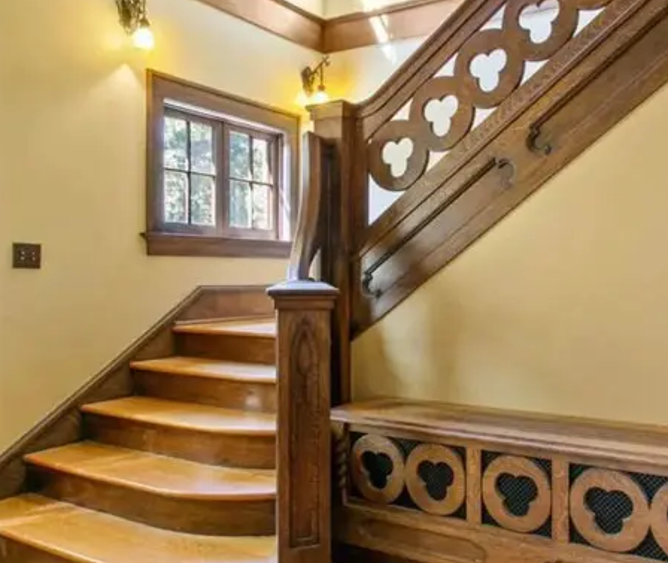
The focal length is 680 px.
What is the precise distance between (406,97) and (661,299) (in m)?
1.24

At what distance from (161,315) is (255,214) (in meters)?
1.11

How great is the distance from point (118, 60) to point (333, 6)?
204 cm

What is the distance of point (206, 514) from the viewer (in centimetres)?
258

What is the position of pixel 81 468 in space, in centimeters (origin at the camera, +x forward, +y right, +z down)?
(298, -108, 80)

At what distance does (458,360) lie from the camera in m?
2.68

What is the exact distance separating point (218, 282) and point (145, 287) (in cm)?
58

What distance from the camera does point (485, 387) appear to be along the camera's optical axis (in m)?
2.61

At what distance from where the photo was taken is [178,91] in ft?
13.0

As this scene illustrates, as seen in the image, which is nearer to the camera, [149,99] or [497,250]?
[497,250]

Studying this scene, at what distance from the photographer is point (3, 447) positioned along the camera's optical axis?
3.16 meters

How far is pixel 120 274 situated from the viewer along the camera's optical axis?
3.66 m

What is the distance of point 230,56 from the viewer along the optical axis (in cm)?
432

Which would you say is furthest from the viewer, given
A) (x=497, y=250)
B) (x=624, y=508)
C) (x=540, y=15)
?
(x=540, y=15)

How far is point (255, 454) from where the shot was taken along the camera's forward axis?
2838 mm

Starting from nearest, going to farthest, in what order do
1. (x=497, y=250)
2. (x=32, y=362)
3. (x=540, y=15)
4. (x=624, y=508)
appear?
1. (x=624, y=508)
2. (x=497, y=250)
3. (x=32, y=362)
4. (x=540, y=15)

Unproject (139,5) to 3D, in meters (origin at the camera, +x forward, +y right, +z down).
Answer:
(3.67, -1.02, -1.46)

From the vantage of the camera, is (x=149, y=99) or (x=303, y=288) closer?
(x=303, y=288)

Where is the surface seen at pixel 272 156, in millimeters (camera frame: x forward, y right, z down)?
(4796, -428, -875)

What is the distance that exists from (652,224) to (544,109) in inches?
21.9

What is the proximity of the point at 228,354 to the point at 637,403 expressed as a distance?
7.13 ft

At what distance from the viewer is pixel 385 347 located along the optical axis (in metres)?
2.85

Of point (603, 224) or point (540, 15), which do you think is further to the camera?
point (540, 15)
